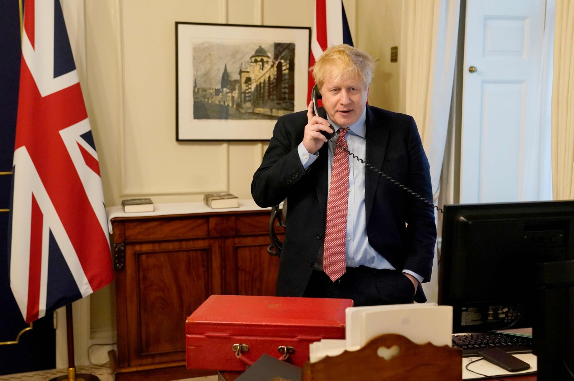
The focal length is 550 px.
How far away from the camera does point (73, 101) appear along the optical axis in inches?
127

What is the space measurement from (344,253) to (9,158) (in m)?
2.49

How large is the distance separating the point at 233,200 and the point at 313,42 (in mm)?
1217

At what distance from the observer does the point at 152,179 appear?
3.86 meters

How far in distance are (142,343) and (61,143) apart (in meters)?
1.32

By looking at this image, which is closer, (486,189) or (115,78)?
(486,189)

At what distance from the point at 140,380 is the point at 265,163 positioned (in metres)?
2.03

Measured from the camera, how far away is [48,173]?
313 centimetres

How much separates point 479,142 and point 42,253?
8.33 feet

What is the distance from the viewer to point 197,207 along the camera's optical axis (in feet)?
11.9

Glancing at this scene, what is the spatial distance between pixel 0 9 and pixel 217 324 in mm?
2935

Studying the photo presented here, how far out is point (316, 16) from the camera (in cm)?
376

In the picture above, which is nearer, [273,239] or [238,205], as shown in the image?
[273,239]

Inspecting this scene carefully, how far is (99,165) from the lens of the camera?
3746 millimetres

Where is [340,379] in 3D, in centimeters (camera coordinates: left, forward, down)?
(-11, 112, 38)

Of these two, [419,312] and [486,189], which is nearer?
[419,312]

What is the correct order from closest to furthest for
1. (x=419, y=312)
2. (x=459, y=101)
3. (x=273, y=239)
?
(x=419, y=312) < (x=273, y=239) < (x=459, y=101)

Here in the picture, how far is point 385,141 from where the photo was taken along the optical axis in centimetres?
211

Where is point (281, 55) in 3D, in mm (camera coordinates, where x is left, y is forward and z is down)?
(37, 3969, -971)

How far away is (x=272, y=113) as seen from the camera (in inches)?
158

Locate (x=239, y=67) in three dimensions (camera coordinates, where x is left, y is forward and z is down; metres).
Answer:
(0.33, 3.88, -0.87)

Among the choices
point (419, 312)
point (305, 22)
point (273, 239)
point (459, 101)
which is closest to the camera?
point (419, 312)

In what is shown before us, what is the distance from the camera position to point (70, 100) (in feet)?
10.5
